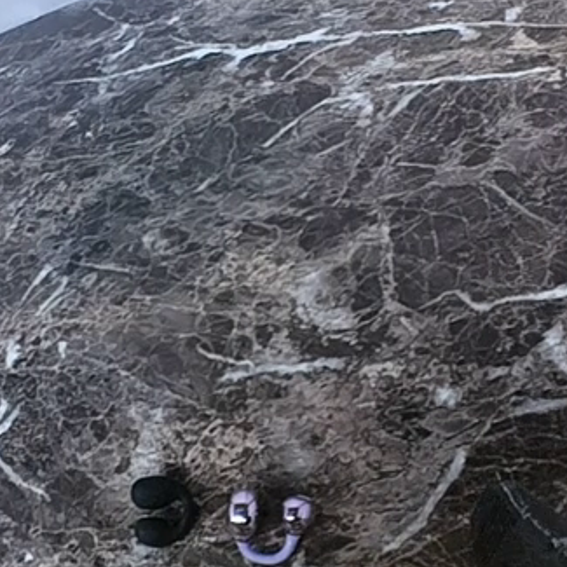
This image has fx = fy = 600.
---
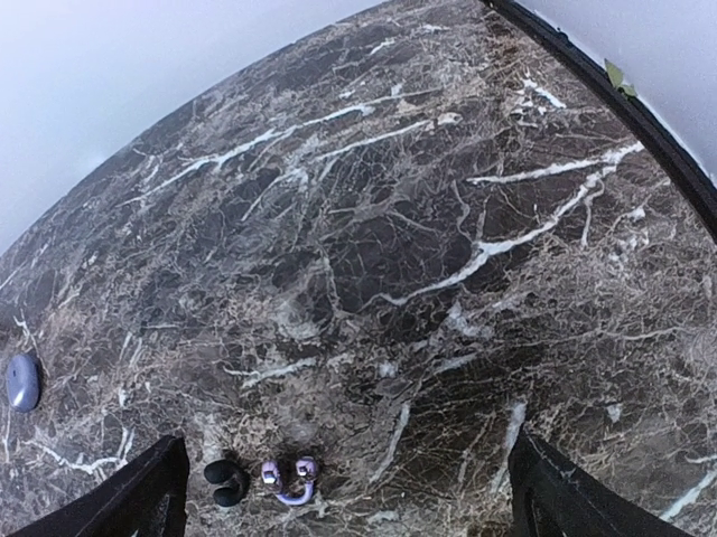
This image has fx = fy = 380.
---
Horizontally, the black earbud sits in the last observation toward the left.
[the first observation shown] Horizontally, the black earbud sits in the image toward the left.
